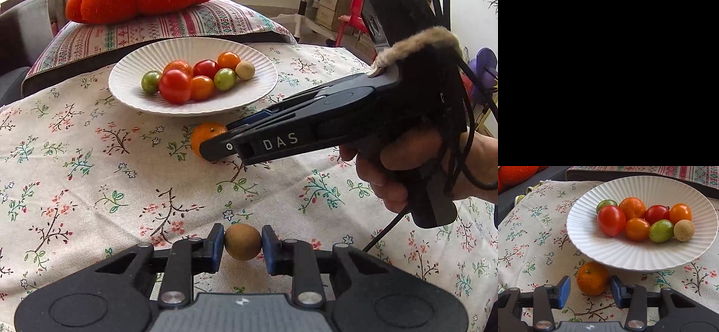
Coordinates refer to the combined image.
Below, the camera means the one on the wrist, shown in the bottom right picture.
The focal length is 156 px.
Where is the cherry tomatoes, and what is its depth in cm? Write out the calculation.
Location: (612, 223)
Endpoints: (607, 235), (615, 206)
Apparent span = √((615 - 607)² + (235 - 206)²) = 30 px
Physical span ≈ 3.9 cm
Distance from the camera = focal length · physical span / apparent span = 156 · 3.9 / 30 = 20.3 cm
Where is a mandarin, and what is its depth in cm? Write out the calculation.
Location: (593, 278)
Endpoints: (588, 295), (597, 262)
Apparent span = √((597 - 588)² + (295 - 262)²) = 34 px
Physical span ≈ 3.4 cm
Distance from the camera = focal length · physical span / apparent span = 156 · 3.4 / 34 = 15.6 cm
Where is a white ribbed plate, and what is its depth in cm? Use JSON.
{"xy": [633, 261], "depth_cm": 14.9}
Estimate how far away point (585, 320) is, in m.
0.150
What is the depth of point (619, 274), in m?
0.180
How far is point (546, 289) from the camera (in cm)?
10.3
